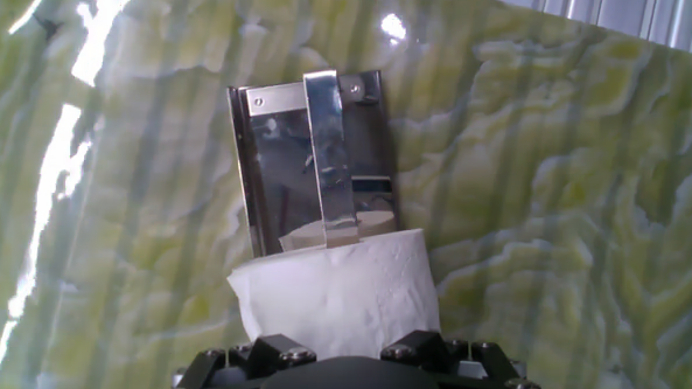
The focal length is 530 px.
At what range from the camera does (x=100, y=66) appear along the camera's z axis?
0.353 meters

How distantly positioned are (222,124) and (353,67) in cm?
9.7

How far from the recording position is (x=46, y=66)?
351 millimetres

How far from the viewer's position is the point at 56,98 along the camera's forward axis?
0.351 meters

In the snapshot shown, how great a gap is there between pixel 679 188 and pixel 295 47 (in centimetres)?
29.0

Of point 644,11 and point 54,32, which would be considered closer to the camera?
point 54,32

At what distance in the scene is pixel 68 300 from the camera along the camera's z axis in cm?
35.1

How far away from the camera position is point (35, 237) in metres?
0.350

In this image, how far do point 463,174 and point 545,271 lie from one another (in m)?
0.090

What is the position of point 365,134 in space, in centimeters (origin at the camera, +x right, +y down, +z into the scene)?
(1.4, -4.1, 36.0)

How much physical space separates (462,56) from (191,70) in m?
0.185

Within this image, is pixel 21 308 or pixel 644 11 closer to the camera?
pixel 21 308

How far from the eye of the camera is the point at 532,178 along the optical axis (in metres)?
0.369

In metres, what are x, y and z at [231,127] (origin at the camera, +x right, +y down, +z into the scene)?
(-0.077, -0.045, 0.358)

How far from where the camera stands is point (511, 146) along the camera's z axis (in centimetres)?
36.8

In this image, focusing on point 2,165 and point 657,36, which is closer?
point 2,165

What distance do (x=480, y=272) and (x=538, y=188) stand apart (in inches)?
2.84

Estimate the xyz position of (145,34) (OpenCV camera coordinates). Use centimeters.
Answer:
(-13.3, -10.6, 35.4)

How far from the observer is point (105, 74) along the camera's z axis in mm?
353

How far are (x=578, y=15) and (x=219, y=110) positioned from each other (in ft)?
0.852

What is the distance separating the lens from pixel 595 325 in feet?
1.220
